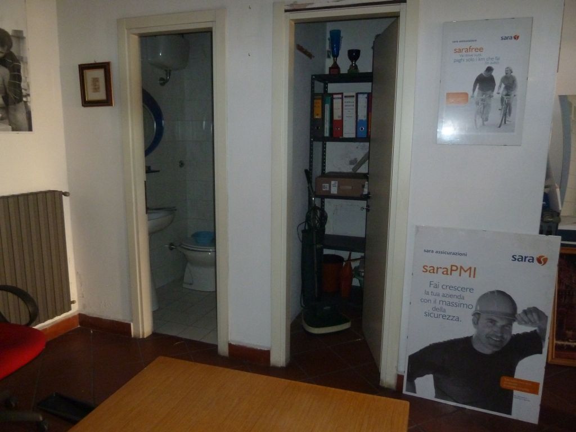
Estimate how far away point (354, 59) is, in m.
3.353
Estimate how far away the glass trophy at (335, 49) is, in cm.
344.1
